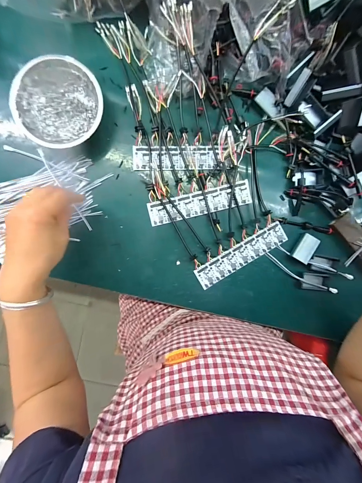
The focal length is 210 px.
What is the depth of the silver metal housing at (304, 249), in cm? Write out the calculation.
Endpoints: (313, 236), (298, 261)
Real span ≈ 5.2 cm
Span in pixels = √((313 - 298)² + (261 - 236)²) = 29 px
Distance = focal length × real span / span in pixels = 210 × 5.2 / 29 = 37.7 cm
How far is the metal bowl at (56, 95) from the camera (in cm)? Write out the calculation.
Endpoints: (8, 102), (103, 102)
Real span ≈ 14.6 cm
Span in pixels = 103 - 8 = 95 px
Distance = focal length × real span / span in pixels = 210 × 14.6 / 95 = 32.3 cm
